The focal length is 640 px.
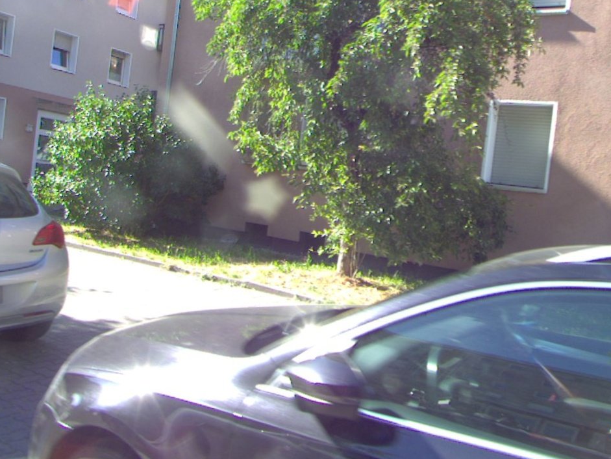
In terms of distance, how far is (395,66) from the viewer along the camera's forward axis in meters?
8.76

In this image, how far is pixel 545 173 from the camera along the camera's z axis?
401 inches

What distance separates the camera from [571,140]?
31.7ft

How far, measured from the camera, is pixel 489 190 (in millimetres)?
8699

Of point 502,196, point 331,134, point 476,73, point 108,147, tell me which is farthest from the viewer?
point 108,147

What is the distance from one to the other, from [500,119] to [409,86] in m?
2.31

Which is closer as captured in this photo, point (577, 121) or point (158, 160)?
point (577, 121)

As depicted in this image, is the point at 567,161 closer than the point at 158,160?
Yes

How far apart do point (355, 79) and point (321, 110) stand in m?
1.06

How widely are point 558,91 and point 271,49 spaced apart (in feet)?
15.1

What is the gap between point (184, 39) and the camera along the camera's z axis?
46.9 ft

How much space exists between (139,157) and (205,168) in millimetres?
1374

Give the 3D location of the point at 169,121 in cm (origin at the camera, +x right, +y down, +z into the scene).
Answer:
(-302, -234, 1447)

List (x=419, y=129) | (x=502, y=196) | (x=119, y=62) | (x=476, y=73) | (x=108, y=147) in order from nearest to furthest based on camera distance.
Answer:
1. (x=476, y=73)
2. (x=419, y=129)
3. (x=502, y=196)
4. (x=108, y=147)
5. (x=119, y=62)

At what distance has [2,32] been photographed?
75.6 ft

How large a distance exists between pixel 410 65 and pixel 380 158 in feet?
5.54

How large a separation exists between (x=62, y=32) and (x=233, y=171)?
1471 centimetres

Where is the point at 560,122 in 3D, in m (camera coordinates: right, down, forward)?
(3.99, -1.61, 9.77)

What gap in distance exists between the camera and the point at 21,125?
930 inches

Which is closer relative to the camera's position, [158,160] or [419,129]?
[419,129]

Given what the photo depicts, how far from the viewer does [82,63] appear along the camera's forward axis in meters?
25.3

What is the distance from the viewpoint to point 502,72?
793 cm

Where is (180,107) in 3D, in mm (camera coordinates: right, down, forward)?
(-2762, -2605, 14314)
